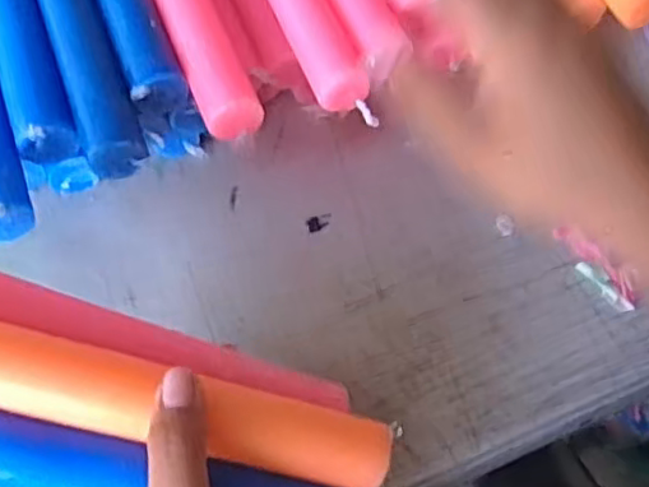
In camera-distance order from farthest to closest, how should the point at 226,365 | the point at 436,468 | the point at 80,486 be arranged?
the point at 436,468
the point at 226,365
the point at 80,486

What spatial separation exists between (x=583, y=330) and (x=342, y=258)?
134 mm

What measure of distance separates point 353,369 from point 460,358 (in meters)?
0.06

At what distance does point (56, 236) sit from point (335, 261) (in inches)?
5.96

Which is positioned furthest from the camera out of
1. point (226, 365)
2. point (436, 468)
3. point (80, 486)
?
point (436, 468)

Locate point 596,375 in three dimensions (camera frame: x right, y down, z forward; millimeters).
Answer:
(140, 68, 379)

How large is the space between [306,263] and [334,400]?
102 millimetres

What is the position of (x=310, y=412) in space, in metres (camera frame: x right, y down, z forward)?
(-0.005, 0.068, 0.303)

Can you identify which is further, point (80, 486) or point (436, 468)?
point (436, 468)

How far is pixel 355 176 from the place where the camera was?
1.425 ft

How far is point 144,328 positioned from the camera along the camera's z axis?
312 mm

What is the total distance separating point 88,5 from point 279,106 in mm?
118

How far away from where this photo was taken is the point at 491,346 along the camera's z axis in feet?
1.26

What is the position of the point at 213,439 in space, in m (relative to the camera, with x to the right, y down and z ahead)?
(-0.041, 0.074, 0.288)

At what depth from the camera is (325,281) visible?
1.326 feet

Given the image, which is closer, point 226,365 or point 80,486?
point 80,486

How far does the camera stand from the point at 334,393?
331 millimetres

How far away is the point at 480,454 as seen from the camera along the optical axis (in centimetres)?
36.2

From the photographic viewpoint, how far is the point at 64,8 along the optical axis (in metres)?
0.41

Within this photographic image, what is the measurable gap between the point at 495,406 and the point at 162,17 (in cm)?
26.4

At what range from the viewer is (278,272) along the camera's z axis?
1.339ft

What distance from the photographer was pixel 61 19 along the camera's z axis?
1.321ft
